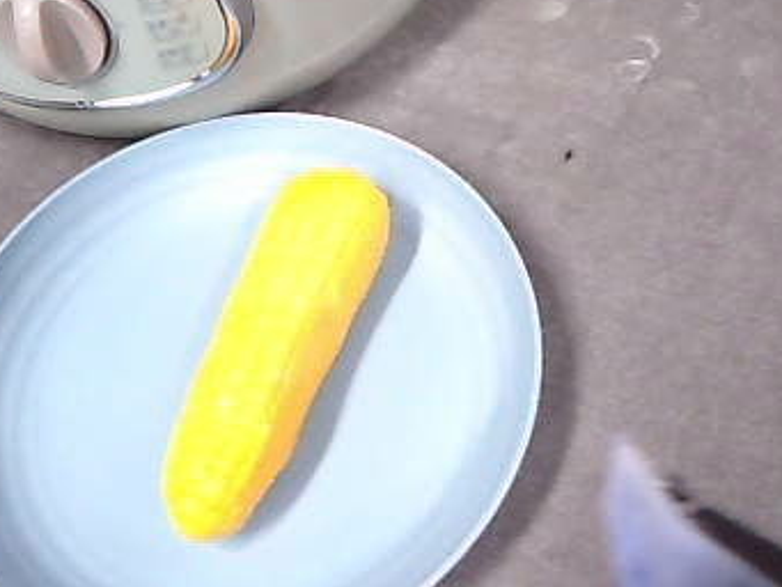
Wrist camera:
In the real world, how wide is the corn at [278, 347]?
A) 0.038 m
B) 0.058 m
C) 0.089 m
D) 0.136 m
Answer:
A
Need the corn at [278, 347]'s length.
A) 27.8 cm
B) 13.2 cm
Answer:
B
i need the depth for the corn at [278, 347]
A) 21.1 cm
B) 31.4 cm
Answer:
B
